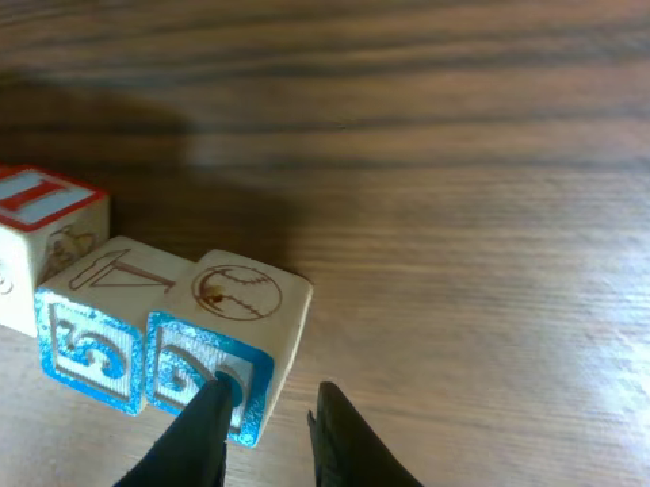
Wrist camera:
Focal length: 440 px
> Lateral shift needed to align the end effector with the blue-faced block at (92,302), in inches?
Close to 1.5 in to the left.
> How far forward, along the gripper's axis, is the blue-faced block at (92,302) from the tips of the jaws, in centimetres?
1.1 cm more.
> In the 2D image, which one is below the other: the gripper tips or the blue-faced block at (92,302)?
The gripper tips appear below the blue-faced block at (92,302) in the 2D image.
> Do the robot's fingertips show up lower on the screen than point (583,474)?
No.
